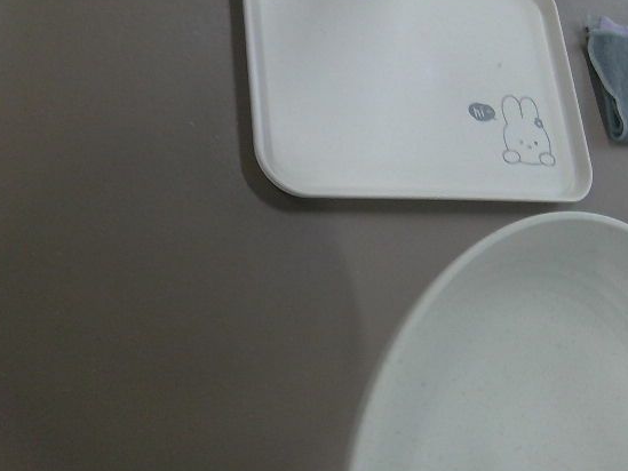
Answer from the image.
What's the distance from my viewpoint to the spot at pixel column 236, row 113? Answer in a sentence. It's 34 centimeters away.
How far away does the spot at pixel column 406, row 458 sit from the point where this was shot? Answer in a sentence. I'd say 17 centimeters.
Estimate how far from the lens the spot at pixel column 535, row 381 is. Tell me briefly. Roughly 20 centimeters.
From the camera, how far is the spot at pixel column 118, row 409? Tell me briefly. Somewhere near 27 centimeters.
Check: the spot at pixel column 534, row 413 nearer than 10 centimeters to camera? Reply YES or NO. NO
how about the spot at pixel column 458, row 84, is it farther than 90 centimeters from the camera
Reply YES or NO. NO
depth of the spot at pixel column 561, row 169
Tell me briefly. 46 centimeters from the camera.
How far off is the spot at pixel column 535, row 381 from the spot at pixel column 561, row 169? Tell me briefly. Around 32 centimeters, point to point.
